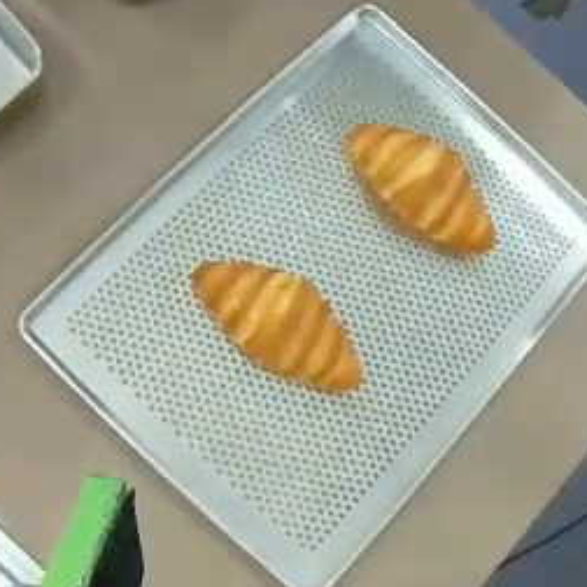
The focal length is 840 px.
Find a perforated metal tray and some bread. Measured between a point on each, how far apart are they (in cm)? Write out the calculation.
Perforated metal tray: pixel (296, 469), depth ≈ 62.2 cm
Bread: pixel (271, 310), depth ≈ 60.3 cm
Gap across the image ≈ 12.3 cm
Depth gap = 62.2 - 60.3 = 1.9 cm
Straight-line distance = √(gap across the image² + depth gap²) = √(12.3² + 1.9²) = 12.4 cm
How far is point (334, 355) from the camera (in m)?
0.616
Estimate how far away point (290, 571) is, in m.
0.599
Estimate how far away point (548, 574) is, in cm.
150.0
